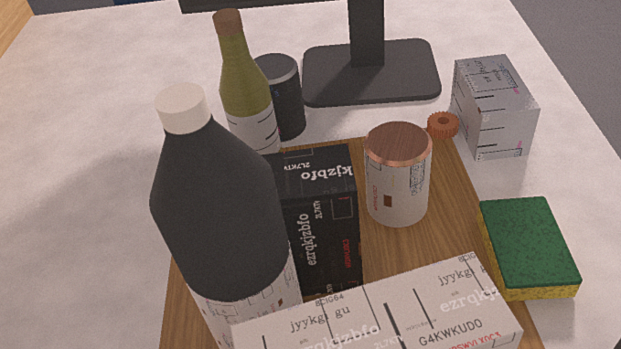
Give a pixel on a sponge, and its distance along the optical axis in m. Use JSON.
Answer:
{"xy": [527, 249], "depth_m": 0.525}

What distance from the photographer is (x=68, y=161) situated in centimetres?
75.9

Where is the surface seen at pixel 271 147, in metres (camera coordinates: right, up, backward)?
(-0.050, 0.035, -0.644)

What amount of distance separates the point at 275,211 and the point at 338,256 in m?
0.165

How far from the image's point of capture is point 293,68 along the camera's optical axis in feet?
2.203

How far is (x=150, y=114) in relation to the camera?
0.820 meters

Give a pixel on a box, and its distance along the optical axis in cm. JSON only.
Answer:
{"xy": [493, 107], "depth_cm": 61.9}

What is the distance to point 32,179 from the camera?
73.9cm

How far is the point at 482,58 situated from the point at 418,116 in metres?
0.119

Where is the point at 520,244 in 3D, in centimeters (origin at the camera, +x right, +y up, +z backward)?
(22.2, -7.4, -53.1)

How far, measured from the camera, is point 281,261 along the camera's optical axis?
15.16 inches

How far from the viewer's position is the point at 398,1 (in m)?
0.997

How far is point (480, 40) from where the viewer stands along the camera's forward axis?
0.868 m

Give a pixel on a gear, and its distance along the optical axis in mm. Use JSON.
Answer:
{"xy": [443, 125], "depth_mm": 696}

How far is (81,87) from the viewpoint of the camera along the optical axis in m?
0.900
